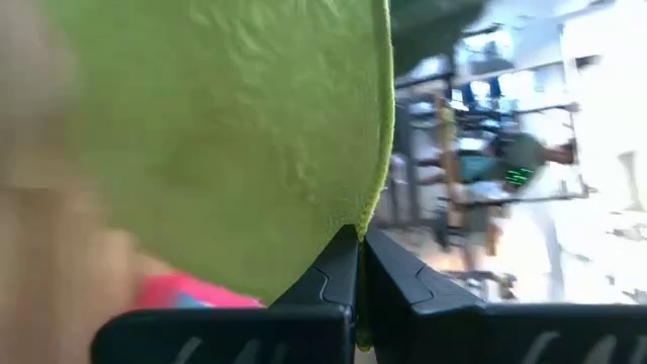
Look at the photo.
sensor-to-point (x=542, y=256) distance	11ft
